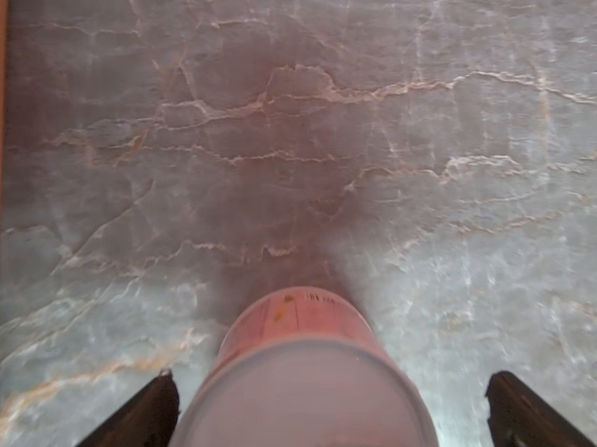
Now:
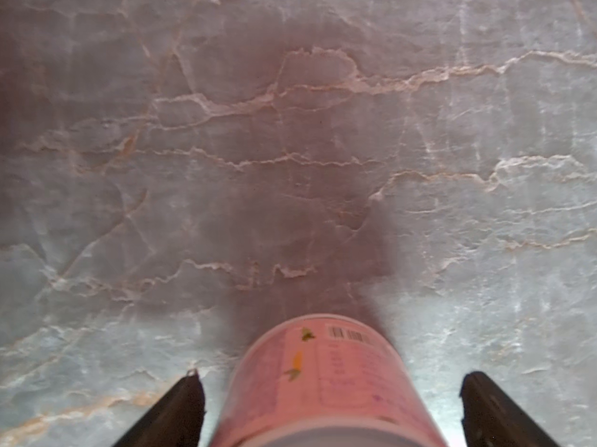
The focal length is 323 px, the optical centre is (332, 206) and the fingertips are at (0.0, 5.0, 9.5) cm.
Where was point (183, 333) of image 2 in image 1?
[182, 305]
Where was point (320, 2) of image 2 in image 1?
[302, 28]
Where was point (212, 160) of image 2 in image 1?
[209, 156]
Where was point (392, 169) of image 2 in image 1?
[362, 165]
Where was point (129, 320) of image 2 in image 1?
[134, 293]
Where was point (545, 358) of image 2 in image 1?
[493, 326]
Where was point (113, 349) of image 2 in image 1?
[119, 319]
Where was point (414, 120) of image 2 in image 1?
[380, 125]
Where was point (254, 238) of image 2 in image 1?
[245, 222]
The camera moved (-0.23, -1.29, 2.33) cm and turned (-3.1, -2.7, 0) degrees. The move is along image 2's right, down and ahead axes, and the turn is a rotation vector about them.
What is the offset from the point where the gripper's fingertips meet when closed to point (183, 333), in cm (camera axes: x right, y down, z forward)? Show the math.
Same point in image 1: (182, 305)
Lens distortion: small
With the camera's turn undone = (182, 305) rotated by (3.1, 2.7, 0) degrees = (202, 284)
Shift in y = 284 - 333 = -49 px
Pixels from centre = 284 - 206 = 78 px
Depth = (focal length * move down - pixels from centre * move ahead) / shift = (323 * (-1.29) - 78 * 2.33) / (-49) = (-416.67 - 181.74) / (-49) = -598.41 / (-49) = 12.2 cm
Right of the camera ≈ -5.6 cm
Down from the camera ≈ 4.5 cm
From the fingertips = (right, down, depth) - fingertips = (-5.6, 4.5, 12.2) - (0.0, 5.0, 9.5) = (-5.6, -0.5, 2.7) cm
If I closed now, would that point be between the fingertips? no
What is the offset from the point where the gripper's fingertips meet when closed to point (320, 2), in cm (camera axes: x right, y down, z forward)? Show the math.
Same point in image 1: (302, 28)
Lens distortion: small
With the camera's turn undone = (302, 28) rotated by (3.1, 2.7, 0) degrees = (317, 5)
Shift in x = 317 - 320 = -3 px, too small to triangulate
Estimated depth ≈ 12.4 cm
Right of the camera ≈ -0.4 cm
Down from the camera ≈ -7.4 cm
From the fingertips = (right, down, depth) - fingertips = (-0.4, -7.4, 12.4) - (0.0, 5.0, 9.5) = (-0.4, -12.4, 2.9) cm
If I closed now, would that point be between the fingertips? no
